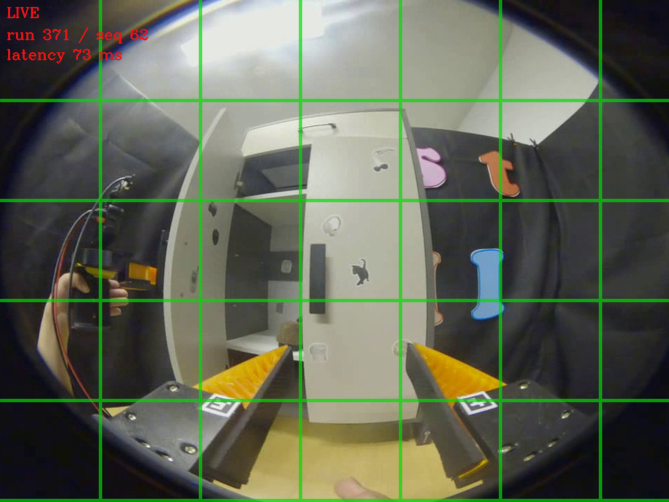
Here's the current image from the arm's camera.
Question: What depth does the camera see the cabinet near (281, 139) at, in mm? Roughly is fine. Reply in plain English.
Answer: About 603 mm from the camera.

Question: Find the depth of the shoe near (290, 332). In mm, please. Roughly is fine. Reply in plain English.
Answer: Somewhere near 511 mm.

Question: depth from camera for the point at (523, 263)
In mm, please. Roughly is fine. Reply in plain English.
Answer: 692 mm from the camera.

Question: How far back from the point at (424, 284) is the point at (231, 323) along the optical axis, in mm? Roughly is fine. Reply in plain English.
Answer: Around 123 mm, I think.

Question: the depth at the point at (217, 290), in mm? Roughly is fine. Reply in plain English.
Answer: I'd say 499 mm.

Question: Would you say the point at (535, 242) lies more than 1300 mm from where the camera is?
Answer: no

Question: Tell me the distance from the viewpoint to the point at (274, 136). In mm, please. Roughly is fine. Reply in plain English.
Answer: 611 mm, roughly.

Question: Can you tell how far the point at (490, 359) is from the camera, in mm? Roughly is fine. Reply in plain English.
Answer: That's 662 mm.

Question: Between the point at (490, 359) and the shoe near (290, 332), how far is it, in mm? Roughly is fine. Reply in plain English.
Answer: About 830 mm, straight-line.

